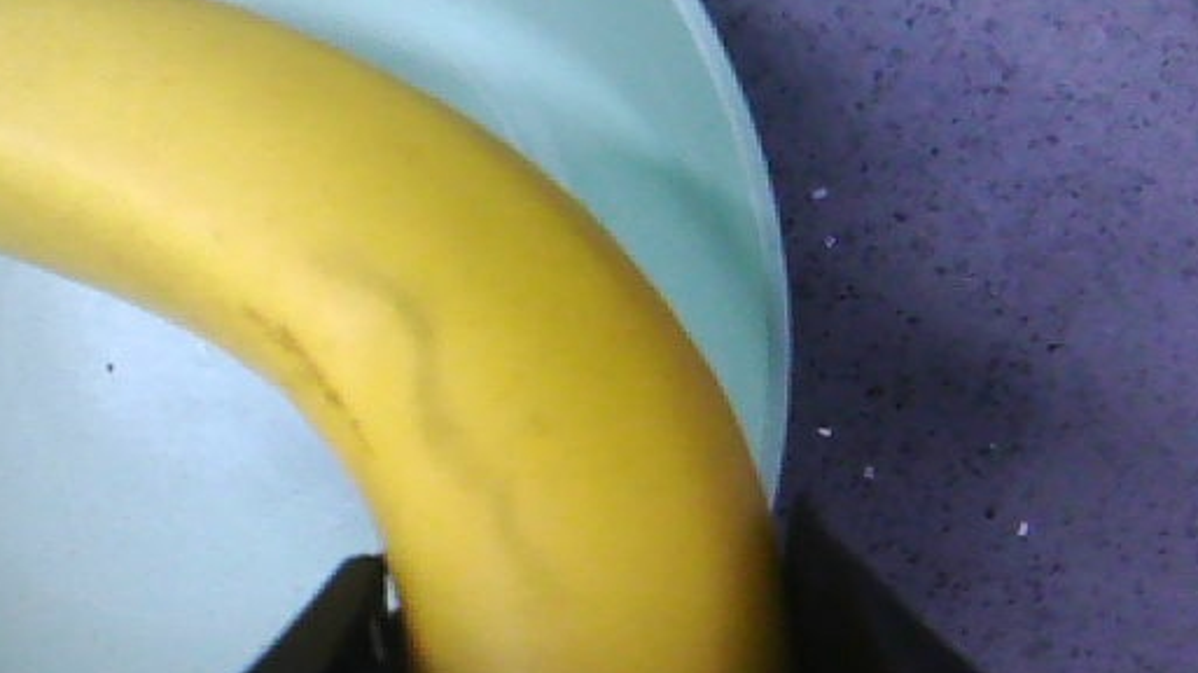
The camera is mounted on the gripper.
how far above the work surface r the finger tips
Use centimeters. The drop is 14.5 centimetres.
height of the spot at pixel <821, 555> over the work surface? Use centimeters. Its height is 16.2 centimetres.
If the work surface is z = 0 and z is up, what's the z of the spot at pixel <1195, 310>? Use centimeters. Its height is 0.0 centimetres.
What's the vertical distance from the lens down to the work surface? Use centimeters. It's 26.1 centimetres up.
